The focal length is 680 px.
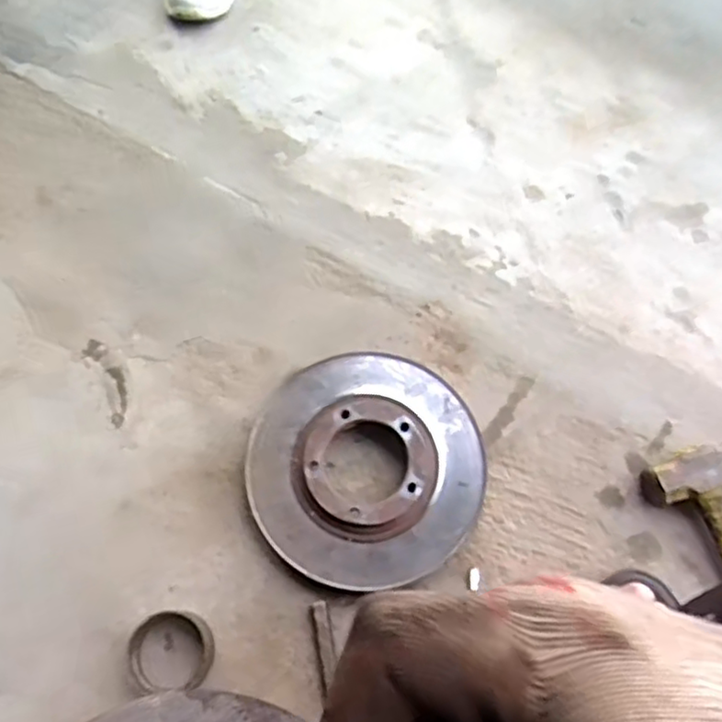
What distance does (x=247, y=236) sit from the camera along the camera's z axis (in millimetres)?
836

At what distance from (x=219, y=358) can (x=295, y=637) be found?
315 mm

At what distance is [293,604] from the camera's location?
0.688m

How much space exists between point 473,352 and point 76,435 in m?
0.454

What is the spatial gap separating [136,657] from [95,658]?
0.143ft

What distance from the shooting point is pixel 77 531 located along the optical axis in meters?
0.712

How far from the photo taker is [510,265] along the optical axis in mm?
844

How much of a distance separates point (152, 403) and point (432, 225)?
403 mm

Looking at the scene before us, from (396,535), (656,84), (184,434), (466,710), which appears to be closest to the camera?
(466,710)

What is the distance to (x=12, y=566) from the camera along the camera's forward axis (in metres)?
0.701

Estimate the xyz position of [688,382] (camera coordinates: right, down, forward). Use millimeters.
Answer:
(375, 25, 780)

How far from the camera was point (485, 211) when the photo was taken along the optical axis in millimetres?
877

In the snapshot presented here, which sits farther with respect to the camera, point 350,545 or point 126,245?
point 126,245

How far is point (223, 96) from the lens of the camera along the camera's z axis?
37.70 inches

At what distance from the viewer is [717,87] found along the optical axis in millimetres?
1113

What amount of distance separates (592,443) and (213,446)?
0.416 meters

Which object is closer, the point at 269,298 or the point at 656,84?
the point at 269,298

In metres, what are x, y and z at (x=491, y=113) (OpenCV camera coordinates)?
(0.189, -0.357, 0.981)

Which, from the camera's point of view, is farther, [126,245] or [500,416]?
[126,245]

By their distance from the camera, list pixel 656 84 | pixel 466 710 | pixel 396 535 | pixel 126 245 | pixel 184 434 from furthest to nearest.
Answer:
1. pixel 656 84
2. pixel 126 245
3. pixel 184 434
4. pixel 396 535
5. pixel 466 710

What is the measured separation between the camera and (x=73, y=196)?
0.864 meters

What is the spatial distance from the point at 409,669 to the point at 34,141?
924 mm

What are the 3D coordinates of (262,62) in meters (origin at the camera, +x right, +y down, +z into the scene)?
(-0.145, -0.439, 0.998)
